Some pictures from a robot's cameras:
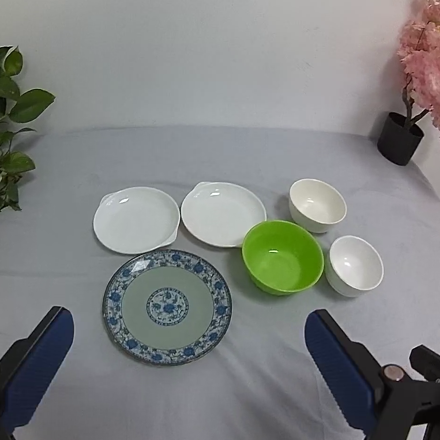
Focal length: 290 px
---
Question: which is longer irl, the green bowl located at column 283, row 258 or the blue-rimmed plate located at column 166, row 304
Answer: blue-rimmed plate

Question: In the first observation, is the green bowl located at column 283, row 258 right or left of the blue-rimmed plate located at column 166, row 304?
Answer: right

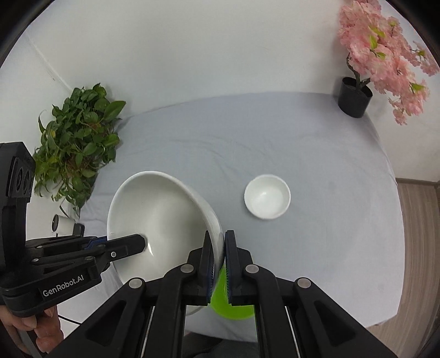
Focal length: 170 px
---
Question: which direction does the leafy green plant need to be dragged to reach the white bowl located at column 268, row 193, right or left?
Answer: right

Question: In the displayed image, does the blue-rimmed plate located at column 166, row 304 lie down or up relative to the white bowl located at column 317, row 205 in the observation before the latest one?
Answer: down

